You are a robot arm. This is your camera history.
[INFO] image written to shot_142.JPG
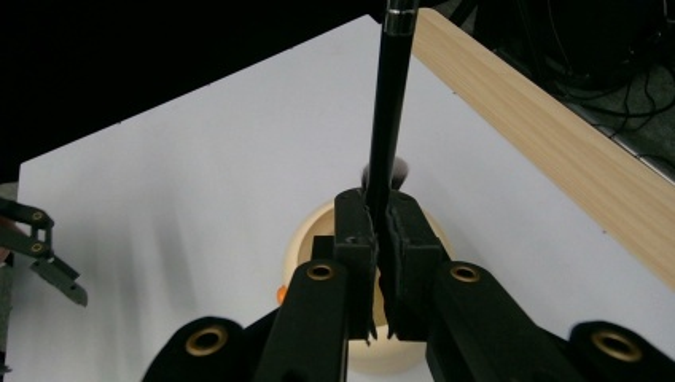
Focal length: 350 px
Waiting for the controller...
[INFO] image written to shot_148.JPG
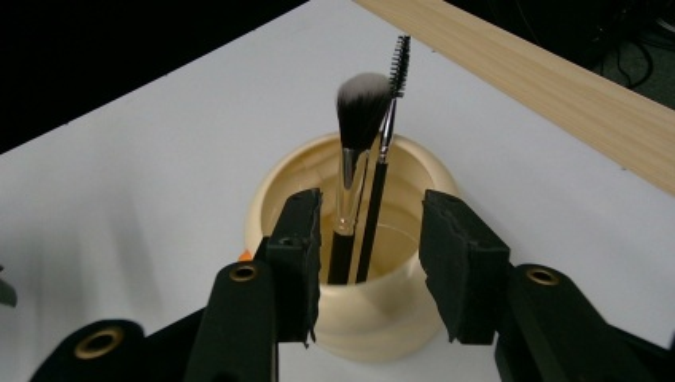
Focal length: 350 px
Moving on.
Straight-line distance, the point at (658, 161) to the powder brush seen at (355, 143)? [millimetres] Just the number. 272
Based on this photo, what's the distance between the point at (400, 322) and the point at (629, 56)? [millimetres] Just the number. 1720
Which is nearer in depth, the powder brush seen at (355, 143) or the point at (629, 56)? powder brush seen at (355, 143)
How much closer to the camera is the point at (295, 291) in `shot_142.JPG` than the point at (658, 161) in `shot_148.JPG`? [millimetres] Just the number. 209
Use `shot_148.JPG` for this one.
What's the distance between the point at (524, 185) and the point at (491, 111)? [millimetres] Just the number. 80
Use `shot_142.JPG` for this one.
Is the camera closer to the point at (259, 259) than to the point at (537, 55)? yes
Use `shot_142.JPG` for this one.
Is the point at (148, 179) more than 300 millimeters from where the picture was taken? yes
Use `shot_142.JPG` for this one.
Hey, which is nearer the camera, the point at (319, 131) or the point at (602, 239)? point at (602, 239)
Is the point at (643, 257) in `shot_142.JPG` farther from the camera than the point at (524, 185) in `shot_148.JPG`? yes
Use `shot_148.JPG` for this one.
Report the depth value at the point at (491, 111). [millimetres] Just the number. 300
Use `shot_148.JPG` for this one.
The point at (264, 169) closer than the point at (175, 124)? yes
